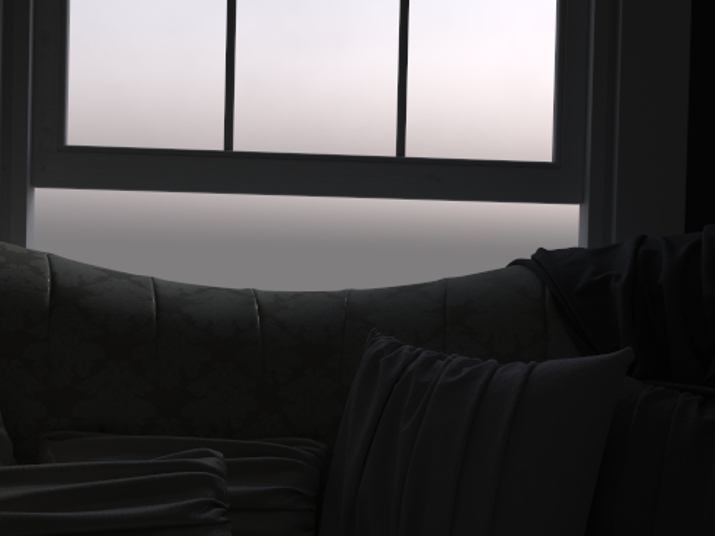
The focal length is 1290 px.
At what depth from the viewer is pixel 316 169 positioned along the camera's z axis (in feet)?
10.5

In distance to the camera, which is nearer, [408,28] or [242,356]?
[242,356]

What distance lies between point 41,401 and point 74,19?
3.62ft

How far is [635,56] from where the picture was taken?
10.4 ft

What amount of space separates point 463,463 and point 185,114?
136 centimetres

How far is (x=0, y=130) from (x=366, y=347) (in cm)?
114

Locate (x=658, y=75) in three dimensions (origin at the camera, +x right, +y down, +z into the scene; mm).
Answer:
(748, -479, 3177)

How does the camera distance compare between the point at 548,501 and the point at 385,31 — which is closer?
the point at 548,501

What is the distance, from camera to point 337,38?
3.23 metres

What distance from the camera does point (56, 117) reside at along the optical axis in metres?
3.17

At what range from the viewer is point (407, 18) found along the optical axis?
127 inches

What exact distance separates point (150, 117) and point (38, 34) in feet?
1.07

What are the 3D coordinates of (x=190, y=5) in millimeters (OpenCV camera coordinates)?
(-410, -645, 3209)

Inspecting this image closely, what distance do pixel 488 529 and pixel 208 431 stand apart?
648 millimetres

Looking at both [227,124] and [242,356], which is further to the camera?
[227,124]

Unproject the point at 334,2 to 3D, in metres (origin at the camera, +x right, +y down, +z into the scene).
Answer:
(-0.06, -0.66, 3.23)

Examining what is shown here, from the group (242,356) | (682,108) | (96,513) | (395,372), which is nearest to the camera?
(96,513)

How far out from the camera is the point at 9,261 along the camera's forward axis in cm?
263

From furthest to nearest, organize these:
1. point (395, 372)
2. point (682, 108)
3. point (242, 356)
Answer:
point (682, 108) > point (242, 356) > point (395, 372)

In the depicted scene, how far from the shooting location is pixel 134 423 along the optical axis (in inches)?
99.1

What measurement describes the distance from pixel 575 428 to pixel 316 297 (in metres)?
0.72

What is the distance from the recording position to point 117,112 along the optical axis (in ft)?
10.5

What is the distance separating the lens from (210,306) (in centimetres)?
267
